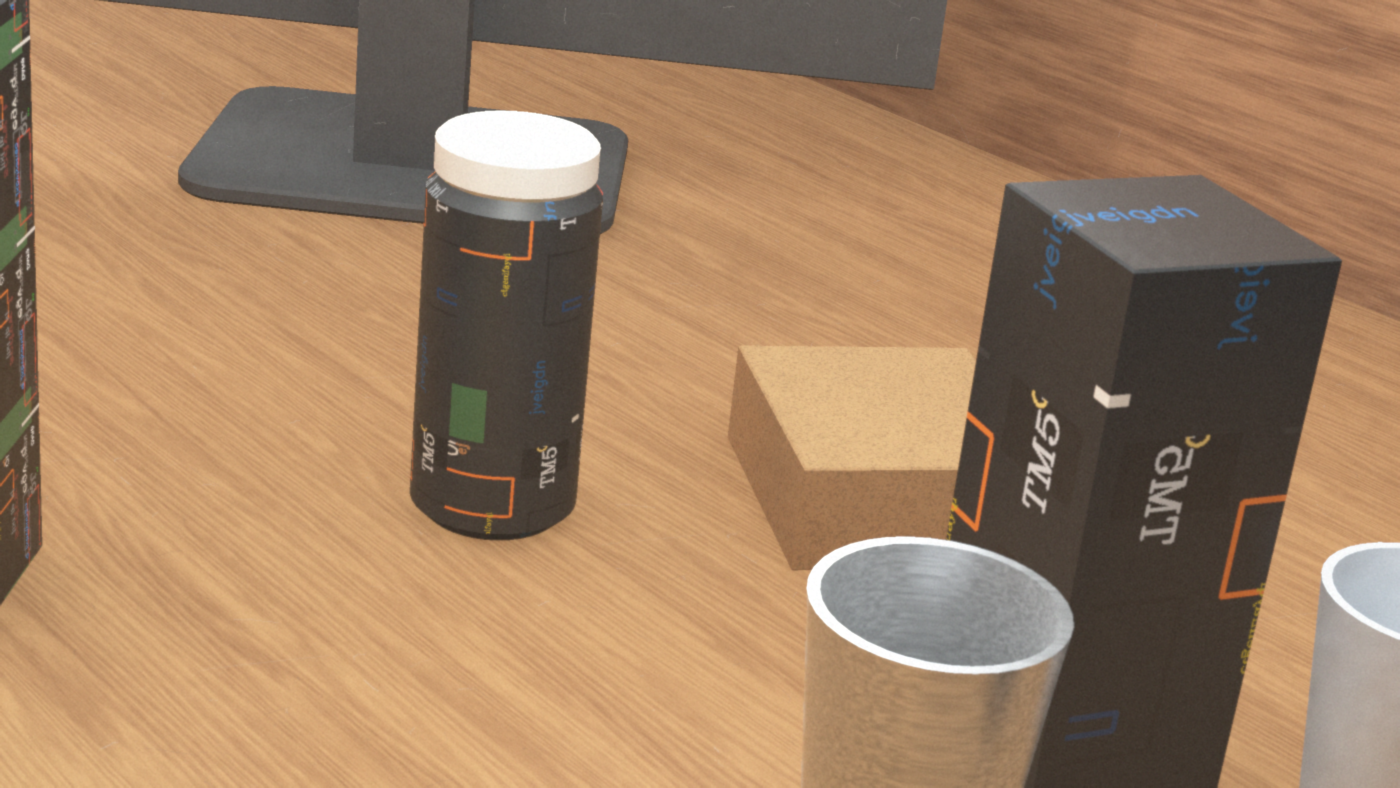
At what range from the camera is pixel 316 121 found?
1198mm

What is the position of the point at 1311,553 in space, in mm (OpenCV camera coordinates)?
(240, 63, 872)

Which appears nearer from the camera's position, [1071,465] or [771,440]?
[1071,465]

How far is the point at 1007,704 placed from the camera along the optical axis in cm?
55.4

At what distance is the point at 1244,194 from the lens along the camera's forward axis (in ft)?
3.845

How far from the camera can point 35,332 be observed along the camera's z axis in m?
0.741

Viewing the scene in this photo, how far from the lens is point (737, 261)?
109.9 centimetres

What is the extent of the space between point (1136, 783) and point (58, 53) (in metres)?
0.865

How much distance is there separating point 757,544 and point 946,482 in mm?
75

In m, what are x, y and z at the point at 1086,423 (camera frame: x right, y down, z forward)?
(0.106, 0.008, 0.608)

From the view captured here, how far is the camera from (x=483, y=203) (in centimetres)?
75.9

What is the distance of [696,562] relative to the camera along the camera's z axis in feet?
2.674

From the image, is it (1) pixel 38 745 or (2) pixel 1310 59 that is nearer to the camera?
(1) pixel 38 745

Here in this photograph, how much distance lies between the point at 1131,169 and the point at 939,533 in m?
0.464

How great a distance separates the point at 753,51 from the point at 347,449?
0.375 metres

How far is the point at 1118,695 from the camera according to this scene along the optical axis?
25.44 inches

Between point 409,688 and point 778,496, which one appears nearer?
point 409,688
